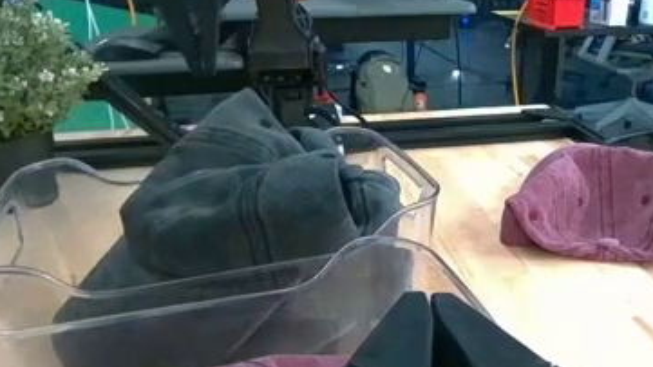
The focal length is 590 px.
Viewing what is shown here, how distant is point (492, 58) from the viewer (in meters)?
3.421

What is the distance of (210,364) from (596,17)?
2369mm

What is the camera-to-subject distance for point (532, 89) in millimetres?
2739

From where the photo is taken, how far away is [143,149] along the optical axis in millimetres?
772

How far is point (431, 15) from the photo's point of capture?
1.075 m

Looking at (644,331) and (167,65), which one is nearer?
(644,331)

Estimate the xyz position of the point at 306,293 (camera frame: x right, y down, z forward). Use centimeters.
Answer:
(-1.0, 5.9, 31.1)

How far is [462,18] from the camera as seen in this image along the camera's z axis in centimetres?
110.9

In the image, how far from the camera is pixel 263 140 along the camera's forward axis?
1.350 feet

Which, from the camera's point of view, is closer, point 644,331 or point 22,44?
point 644,331

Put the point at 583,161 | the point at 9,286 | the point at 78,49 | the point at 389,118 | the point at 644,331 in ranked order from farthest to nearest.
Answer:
the point at 389,118, the point at 78,49, the point at 583,161, the point at 644,331, the point at 9,286

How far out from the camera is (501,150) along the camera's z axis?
73.5 cm

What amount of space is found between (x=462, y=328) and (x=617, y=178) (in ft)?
1.583

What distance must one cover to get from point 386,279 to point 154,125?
49.8 cm

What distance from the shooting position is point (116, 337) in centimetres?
32.7

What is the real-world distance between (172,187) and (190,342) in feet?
0.311

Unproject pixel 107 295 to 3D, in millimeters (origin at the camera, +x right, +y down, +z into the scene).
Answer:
(-115, 60, 319)

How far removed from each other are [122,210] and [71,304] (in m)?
0.068

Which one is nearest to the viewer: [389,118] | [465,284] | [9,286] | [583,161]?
[9,286]

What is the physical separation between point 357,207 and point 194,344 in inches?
4.69

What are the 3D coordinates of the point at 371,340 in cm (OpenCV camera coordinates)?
(0.6, 2.2, 8.1)

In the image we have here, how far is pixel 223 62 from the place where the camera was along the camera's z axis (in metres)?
1.100
